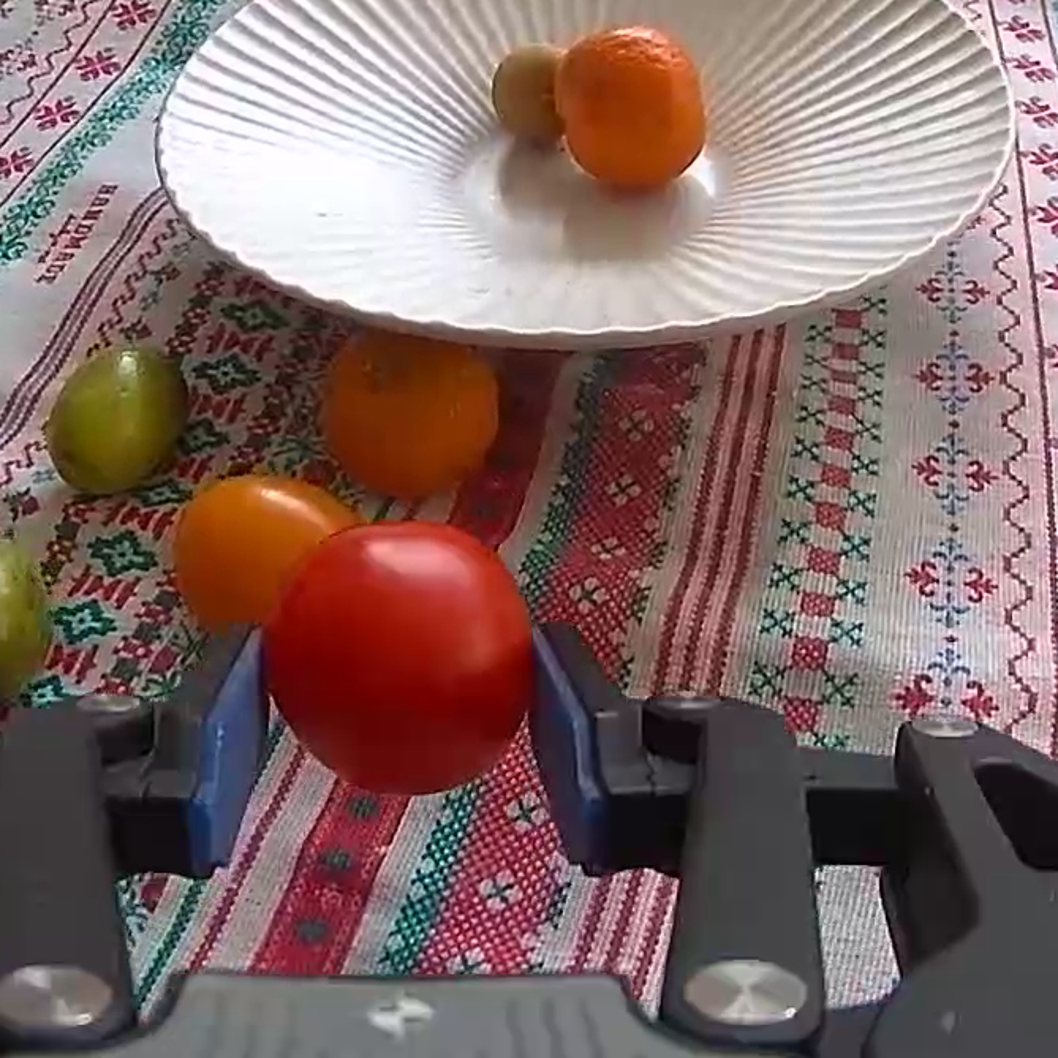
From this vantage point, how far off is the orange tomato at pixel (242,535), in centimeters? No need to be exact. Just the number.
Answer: 21
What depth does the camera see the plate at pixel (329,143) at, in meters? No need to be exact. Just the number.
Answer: 0.31
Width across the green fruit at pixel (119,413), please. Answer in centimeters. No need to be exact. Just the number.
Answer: 3
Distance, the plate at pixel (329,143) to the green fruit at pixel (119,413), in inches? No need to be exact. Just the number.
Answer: 4
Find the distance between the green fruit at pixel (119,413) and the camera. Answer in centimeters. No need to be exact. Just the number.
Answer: 24
